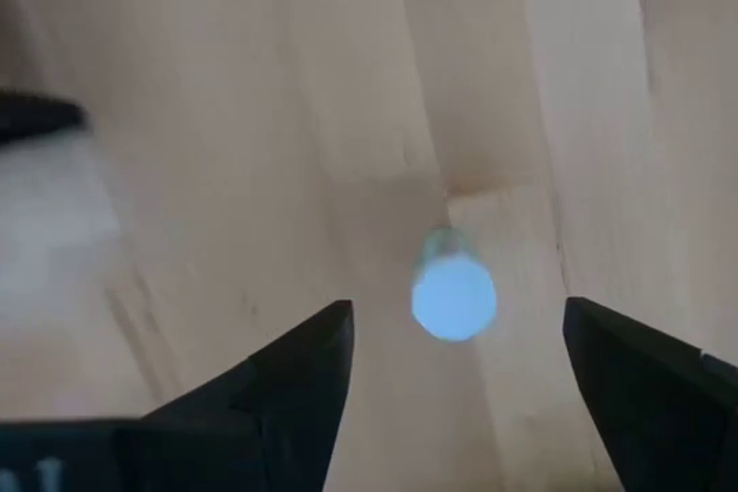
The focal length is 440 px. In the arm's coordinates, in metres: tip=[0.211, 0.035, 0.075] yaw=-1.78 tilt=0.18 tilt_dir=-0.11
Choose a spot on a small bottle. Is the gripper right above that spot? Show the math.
Small bottle: at (453, 297)
Going straight down, the gripper lands at: (462, 292)
Offset right in the picture ≈ -0.003 m
Offset up in the picture ≈ -0.002 m
Picture right, in the arm's axes = (cos(yaw), sin(yaw)) = (cos(-1.78), sin(-1.78)) = (-0.208, -0.978)
Picture up, in the arm's axes = (-sin(yaw), cos(yaw)) = (0.978, -0.208)
Move = offset right × picture right + offset up × picture up = -0.003 × (-0.208, -0.978) + (-0.002) × (0.978, -0.208) = (-0.001, 0.003) m
Goal = tip + move = (0.211, 0.035) + (-0.001, 0.003) = (0.210, 0.038) m
Length of the move = √((-0.001)² + 0.003²) = 0.003 m
Lined up (within 0.02 m)? 0.003 < 0.02, so yes
